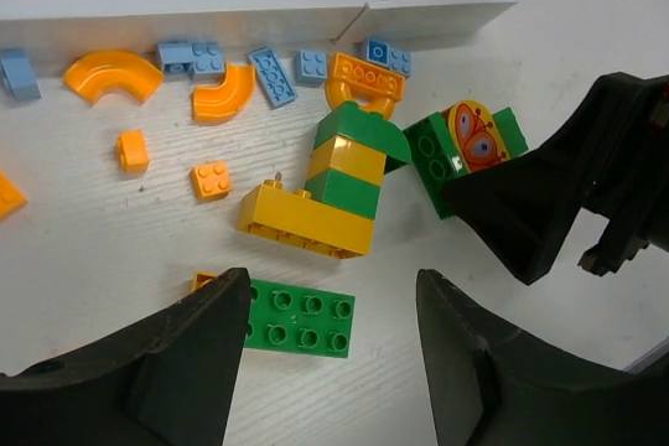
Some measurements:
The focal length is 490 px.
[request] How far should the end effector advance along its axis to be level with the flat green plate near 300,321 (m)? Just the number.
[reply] 0.029
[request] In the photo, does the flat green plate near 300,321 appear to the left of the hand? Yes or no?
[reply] Yes
